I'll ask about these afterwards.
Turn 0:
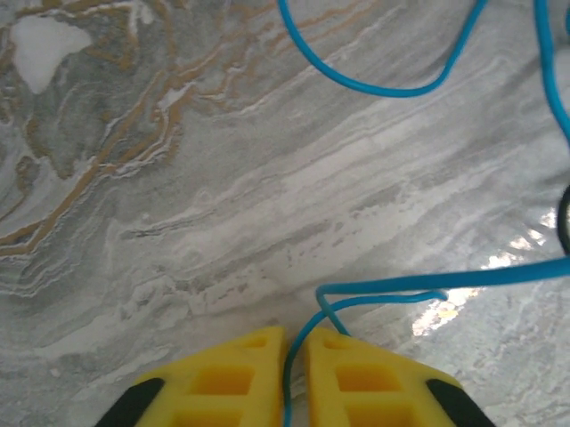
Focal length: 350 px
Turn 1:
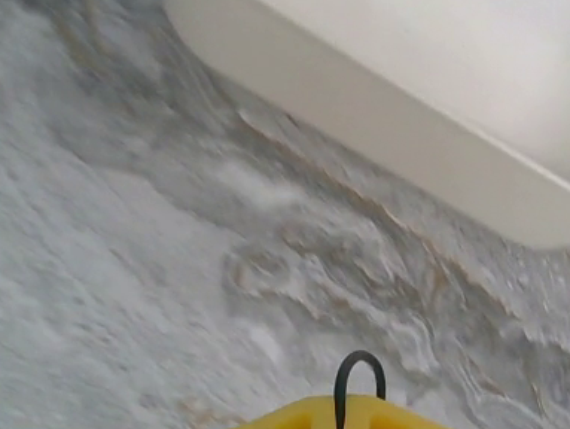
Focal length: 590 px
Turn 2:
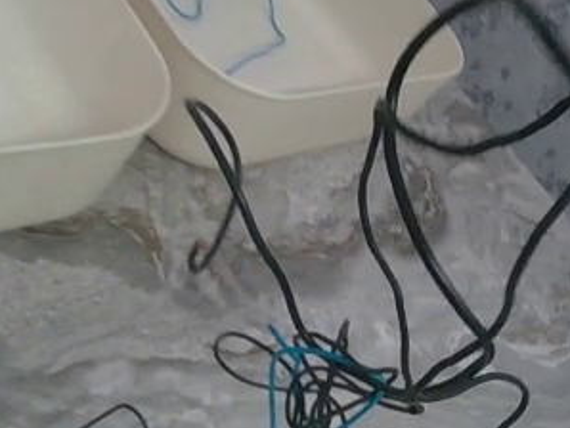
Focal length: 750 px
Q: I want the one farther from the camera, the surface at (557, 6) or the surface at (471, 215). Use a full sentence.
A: Between the surface at (471, 215) and the surface at (557, 6), the one that lies farther from the camera is the surface at (557, 6).
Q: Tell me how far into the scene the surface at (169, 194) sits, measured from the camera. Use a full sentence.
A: The distance from the camera to the surface at (169, 194) is 42.0 centimetres.
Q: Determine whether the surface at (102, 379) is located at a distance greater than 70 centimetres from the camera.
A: no
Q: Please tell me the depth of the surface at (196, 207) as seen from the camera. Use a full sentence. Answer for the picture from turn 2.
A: The z-distance from the camera to the surface at (196, 207) is 42.4 centimetres.
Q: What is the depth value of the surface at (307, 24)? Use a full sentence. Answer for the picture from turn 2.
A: The scene depth at the surface at (307, 24) is 60.4 centimetres.
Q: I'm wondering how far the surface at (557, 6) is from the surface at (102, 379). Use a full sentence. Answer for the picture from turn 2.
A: The distance from the surface at (102, 379) to the surface at (557, 6) is 54.5 centimetres.
